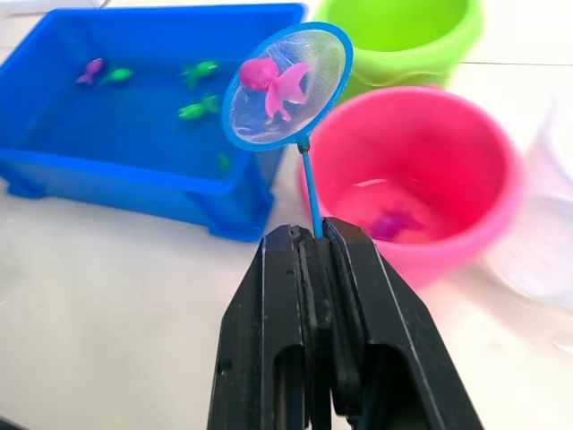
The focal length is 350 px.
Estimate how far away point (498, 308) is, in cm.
23.7
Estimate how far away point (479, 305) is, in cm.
24.0
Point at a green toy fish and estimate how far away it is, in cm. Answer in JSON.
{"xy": [203, 69], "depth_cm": 37.4}
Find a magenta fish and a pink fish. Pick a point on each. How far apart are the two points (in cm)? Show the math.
Magenta fish: pixel (397, 219), depth ≈ 25.2 cm
Pink fish: pixel (260, 75), depth ≈ 18.0 cm
Difference across the image ≈ 12.0 cm
Depth difference = 25.2 - 18.0 = 7.2 cm
Distance = √(difference across the image² + depth difference²) = √(12.0² + 7.2²) = 14.0 cm
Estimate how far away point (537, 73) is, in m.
0.34
